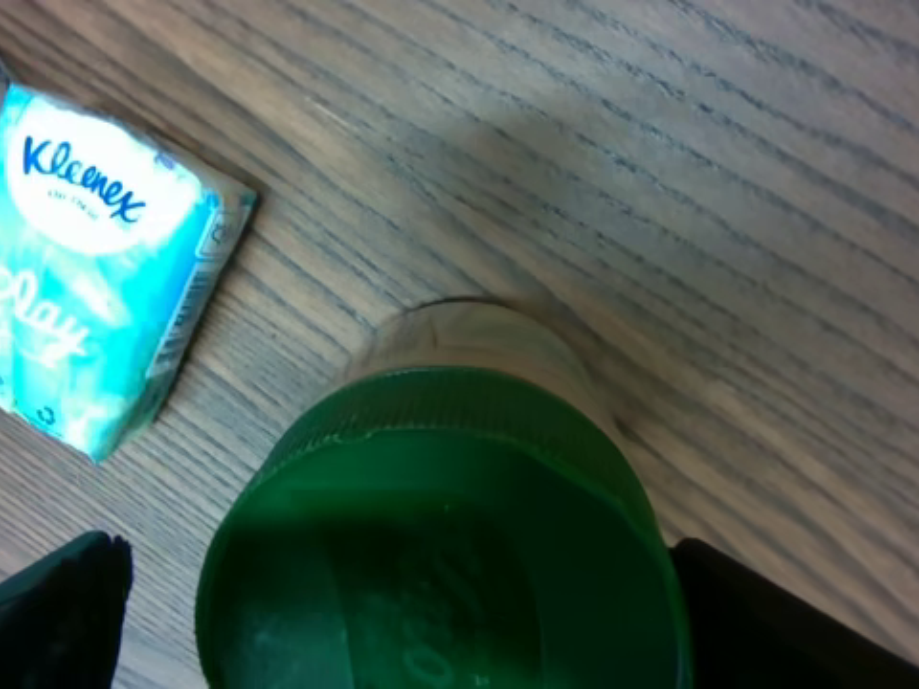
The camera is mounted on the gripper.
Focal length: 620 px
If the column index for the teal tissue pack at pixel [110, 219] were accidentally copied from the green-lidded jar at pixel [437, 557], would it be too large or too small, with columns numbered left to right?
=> too large
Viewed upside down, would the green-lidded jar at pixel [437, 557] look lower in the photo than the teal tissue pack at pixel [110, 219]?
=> no
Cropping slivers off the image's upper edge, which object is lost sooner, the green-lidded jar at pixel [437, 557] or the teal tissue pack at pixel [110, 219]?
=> the teal tissue pack
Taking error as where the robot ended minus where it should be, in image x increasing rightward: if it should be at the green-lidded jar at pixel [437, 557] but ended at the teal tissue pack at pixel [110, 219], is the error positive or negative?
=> negative
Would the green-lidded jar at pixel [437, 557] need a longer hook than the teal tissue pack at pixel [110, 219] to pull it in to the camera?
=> no
